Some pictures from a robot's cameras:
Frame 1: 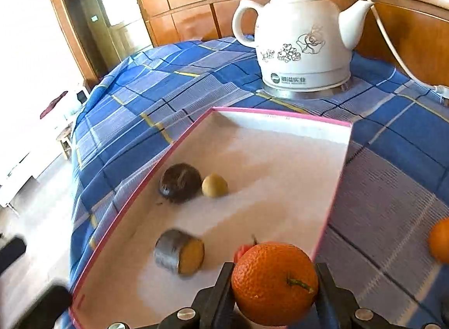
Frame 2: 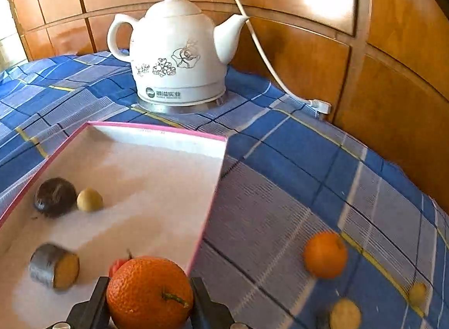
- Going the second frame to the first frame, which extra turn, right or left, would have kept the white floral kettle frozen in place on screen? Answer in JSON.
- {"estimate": "right"}
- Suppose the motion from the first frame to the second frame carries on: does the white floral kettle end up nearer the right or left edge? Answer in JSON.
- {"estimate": "left"}
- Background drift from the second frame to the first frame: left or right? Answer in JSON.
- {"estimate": "right"}
